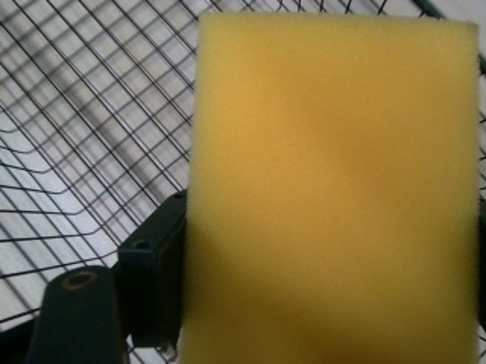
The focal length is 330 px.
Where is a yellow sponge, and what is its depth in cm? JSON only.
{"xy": [333, 188], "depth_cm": 7.2}
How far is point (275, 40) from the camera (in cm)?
7.1
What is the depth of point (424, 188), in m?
0.072
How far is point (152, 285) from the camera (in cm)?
6.5
